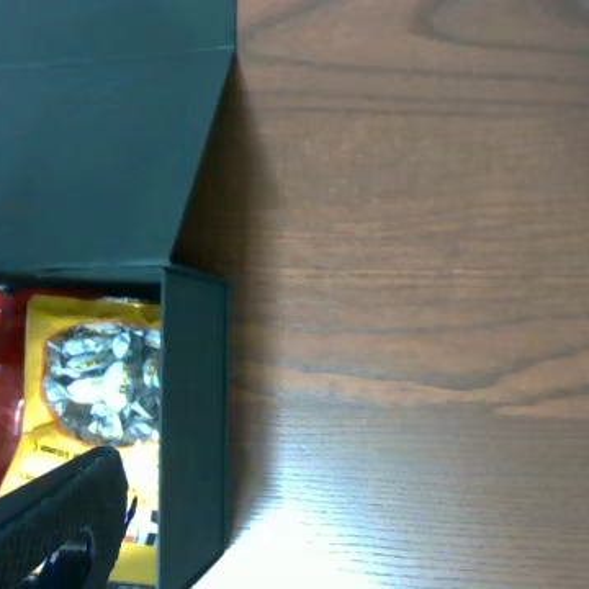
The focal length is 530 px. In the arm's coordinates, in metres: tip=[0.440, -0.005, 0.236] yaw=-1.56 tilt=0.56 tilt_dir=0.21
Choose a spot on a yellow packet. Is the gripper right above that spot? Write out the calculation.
Yellow packet: pixel (92, 337)
Where the gripper would land: (425, 392)
Gap right in the picture ≈ -0.196 m
Gap up in the picture ≈ 0.032 m
Picture right, in the arm's axes = (cos(yaw), sin(yaw)) = (cos(-1.56), sin(-1.56)) = (0.011, -1.000)
Picture up, in the arm's axes = (-sin(yaw), cos(yaw)) = (1.000, 0.011)
Move = gap right * picture right + gap up * picture up = -0.196 * (0.011, -1.000) + 0.032 * (1.000, 0.011) = (0.030, 0.196) m
New position = tip + move = (0.440, -0.005) + (0.030, 0.196) = (0.470, 0.191) m
Distance to move = sqrt(0.030^2 + 0.196^2) = 0.198 m
Lined up (within 0.02 m)? 0.198 >= 0.02, so no
